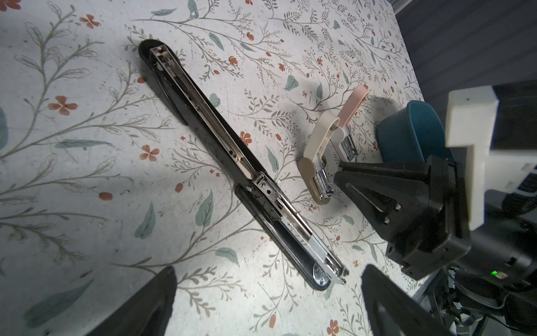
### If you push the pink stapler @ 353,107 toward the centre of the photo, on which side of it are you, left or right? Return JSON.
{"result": "right"}

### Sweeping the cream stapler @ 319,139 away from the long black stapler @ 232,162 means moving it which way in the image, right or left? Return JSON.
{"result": "right"}

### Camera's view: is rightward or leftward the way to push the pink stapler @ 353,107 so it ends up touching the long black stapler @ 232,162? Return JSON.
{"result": "leftward"}

